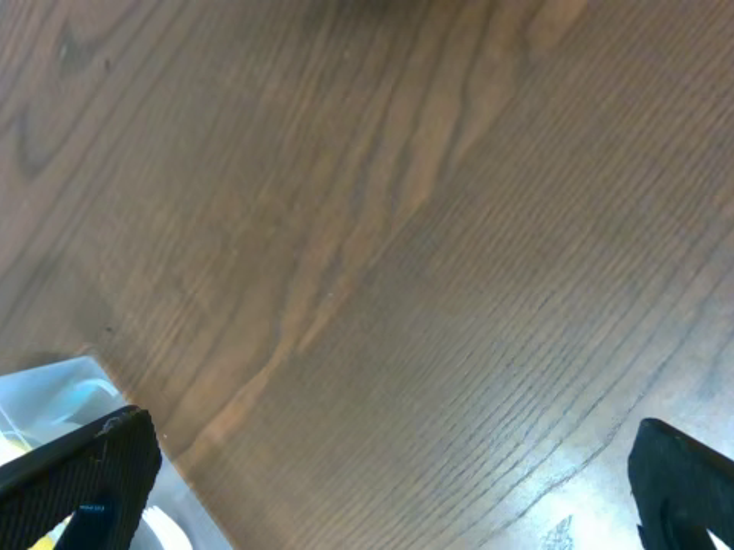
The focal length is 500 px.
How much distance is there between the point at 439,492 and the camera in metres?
0.304

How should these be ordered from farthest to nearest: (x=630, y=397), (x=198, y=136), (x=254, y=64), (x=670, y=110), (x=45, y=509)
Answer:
(x=198, y=136) > (x=254, y=64) > (x=630, y=397) > (x=670, y=110) > (x=45, y=509)

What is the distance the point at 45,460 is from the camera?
0.075 metres

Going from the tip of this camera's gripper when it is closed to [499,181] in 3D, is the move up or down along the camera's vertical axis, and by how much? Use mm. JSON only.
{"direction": "up", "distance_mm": 86}

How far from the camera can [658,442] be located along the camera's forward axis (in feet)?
0.272

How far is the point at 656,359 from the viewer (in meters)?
0.251

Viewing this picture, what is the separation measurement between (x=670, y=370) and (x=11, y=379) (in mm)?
396

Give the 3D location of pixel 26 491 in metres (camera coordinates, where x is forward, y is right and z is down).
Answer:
(0.068, -0.046, 0.029)

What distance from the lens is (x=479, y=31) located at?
0.261 meters

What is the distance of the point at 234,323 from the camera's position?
0.340m

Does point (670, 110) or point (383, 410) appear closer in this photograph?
point (670, 110)

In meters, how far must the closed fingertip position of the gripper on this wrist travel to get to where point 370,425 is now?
0.228

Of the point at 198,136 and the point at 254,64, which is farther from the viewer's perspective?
the point at 198,136

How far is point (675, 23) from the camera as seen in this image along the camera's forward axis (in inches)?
9.02

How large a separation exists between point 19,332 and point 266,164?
0.270 meters

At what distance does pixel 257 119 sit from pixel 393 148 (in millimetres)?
92

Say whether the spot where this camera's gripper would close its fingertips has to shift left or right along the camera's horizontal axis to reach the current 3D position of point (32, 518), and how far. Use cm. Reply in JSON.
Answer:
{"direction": "left", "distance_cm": 4.8}

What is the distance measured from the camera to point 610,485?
0.267 m

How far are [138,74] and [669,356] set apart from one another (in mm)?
371

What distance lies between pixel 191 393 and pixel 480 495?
210mm

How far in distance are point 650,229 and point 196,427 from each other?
32.1 cm

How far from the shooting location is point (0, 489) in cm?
6.7

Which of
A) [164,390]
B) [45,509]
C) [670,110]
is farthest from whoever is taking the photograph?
[164,390]

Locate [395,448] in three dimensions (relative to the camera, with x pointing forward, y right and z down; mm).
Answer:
(310, 18, 109)

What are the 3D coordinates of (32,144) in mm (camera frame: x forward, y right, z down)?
(382, -252, -99)

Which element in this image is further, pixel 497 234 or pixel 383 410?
pixel 383 410

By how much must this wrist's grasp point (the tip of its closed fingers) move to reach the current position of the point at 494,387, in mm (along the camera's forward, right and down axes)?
(188, 70, 30)
